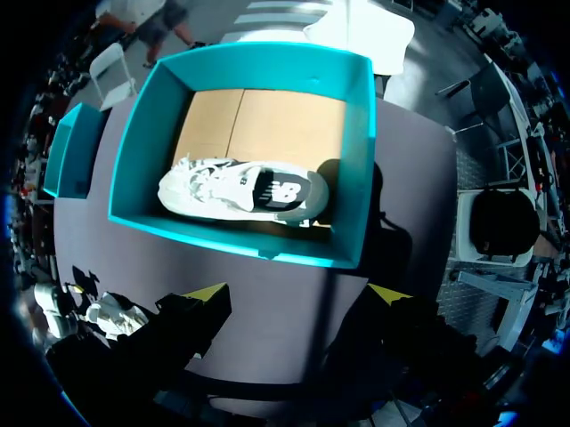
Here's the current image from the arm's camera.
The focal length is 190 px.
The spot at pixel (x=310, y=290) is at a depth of 334mm.
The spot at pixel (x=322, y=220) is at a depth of 327mm.
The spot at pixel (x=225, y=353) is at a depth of 333mm.
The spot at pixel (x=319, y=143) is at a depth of 321mm.
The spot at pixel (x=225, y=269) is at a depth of 328mm.
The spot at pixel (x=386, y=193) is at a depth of 333mm.
